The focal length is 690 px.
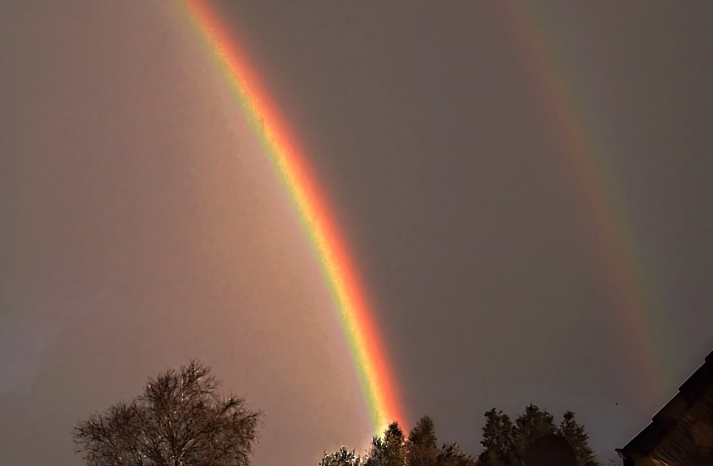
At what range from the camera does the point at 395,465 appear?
158 feet

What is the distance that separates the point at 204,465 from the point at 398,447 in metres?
18.3

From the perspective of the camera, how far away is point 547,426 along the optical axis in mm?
44375

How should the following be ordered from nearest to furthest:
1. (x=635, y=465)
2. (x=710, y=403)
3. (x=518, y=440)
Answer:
(x=710, y=403), (x=635, y=465), (x=518, y=440)

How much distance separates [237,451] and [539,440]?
27.2m

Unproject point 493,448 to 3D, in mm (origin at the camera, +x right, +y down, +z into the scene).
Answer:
(9050, 14234, 45531)

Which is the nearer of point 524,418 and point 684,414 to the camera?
point 684,414

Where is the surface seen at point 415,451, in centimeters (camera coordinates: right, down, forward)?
(405, 1512, 4766)

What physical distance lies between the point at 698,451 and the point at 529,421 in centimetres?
3664

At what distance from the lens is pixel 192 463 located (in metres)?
34.7

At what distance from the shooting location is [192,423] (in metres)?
35.2

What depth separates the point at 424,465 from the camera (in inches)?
1838

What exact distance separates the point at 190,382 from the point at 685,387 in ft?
97.9

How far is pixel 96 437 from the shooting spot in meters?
35.8

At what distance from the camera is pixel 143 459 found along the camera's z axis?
35438 millimetres

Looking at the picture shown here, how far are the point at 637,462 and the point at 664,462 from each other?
1.27m

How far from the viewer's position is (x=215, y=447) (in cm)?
3522

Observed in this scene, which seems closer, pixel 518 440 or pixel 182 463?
pixel 182 463

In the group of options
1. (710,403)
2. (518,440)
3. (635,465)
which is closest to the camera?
(710,403)

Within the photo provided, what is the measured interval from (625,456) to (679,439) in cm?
249

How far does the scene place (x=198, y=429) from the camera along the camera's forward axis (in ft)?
115

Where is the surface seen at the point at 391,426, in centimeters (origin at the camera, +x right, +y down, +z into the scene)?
(254, 1397, 4978)

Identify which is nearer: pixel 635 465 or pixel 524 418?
pixel 635 465
